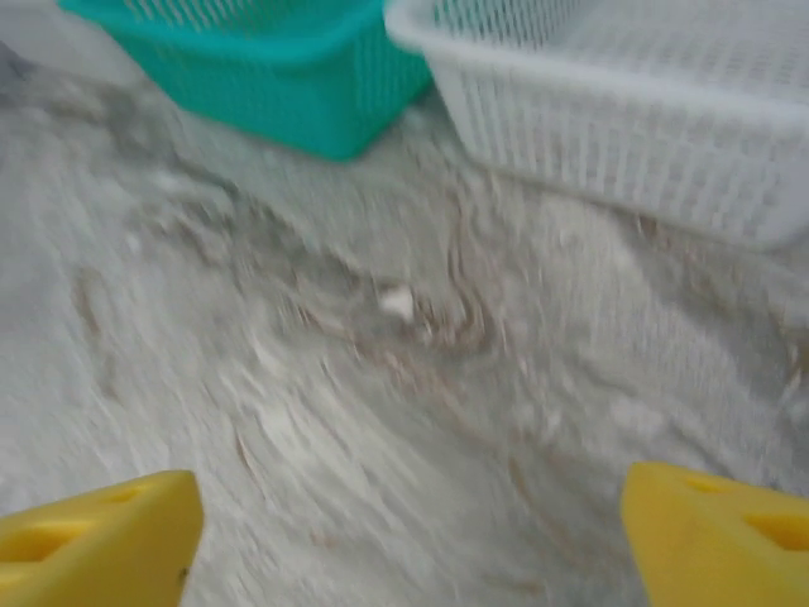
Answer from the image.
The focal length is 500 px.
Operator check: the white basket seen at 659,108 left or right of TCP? right
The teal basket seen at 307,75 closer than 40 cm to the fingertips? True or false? True
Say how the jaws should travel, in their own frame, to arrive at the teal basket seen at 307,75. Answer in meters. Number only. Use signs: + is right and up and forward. (-0.055, 0.071, 0.231)
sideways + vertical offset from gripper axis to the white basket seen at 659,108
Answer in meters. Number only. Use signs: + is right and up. (0.101, 0.059)
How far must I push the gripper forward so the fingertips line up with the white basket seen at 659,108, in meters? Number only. 0.141
